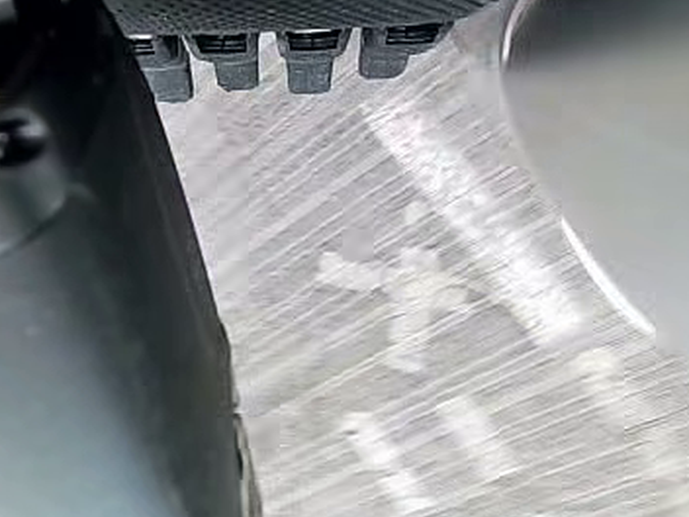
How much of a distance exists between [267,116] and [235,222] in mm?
136

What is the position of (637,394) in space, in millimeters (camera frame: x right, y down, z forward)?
(295, 137, 670)

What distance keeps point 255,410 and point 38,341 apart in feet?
2.547

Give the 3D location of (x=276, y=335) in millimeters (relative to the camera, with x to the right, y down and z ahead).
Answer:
(-87, 97, 748)

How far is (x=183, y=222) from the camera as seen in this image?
0.239ft

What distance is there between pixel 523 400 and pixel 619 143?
60.1cm

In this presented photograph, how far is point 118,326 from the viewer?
5.5 cm

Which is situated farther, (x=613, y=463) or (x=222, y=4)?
(x=613, y=463)

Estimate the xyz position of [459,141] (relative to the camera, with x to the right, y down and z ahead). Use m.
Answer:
(0.115, -0.119, 0.614)

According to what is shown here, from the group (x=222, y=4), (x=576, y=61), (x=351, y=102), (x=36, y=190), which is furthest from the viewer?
(x=351, y=102)

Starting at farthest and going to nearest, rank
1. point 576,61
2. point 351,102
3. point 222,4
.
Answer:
point 351,102, point 576,61, point 222,4

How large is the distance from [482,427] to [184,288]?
707 mm

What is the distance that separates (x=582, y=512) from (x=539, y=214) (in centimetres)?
35.3

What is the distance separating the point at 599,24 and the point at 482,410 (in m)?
0.634

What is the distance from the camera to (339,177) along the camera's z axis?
2.145 ft

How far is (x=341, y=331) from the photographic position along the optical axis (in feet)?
2.379

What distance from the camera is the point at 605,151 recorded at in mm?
148

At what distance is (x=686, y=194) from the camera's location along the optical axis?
139 mm

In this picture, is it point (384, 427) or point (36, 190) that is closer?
point (36, 190)

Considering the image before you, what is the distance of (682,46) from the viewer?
0.121 meters

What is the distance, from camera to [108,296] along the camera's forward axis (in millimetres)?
54

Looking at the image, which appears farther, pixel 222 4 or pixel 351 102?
pixel 351 102

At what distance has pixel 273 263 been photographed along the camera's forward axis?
2.330ft
